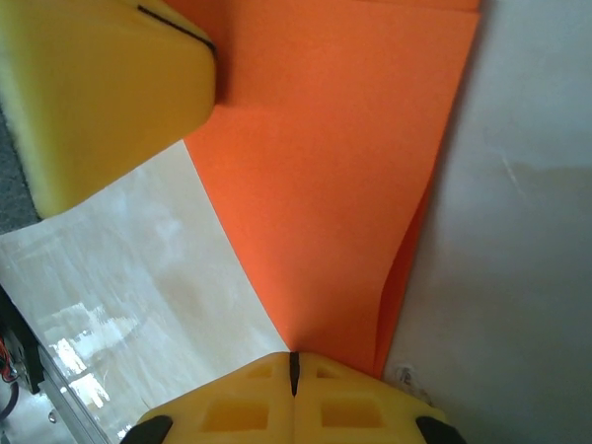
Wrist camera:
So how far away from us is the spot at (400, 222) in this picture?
Approximately 66 millimetres.
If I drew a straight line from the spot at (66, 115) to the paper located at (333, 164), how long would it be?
Just about 43 millimetres.
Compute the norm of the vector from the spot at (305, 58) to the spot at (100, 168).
Approximately 40 millimetres.
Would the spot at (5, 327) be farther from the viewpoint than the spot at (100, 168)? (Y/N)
Y
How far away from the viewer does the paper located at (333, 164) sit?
The paper located at (333, 164) sits about 71 millimetres away.
